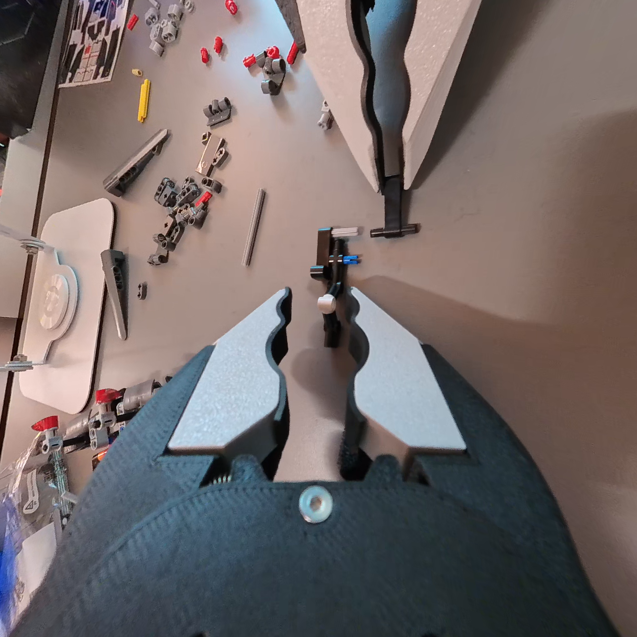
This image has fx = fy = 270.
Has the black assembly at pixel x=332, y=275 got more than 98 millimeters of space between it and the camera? Yes.
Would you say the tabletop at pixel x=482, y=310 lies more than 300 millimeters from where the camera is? No.
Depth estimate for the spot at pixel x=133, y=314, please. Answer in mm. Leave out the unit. 247
